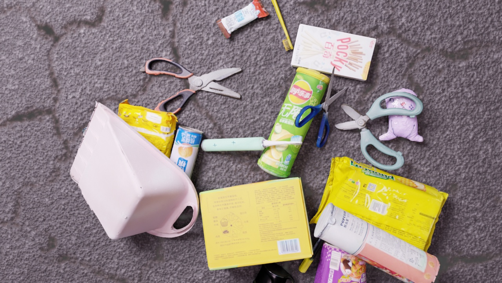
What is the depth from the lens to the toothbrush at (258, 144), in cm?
71.6
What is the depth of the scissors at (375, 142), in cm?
71.4
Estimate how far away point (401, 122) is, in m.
0.707
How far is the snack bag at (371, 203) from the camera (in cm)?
72.9
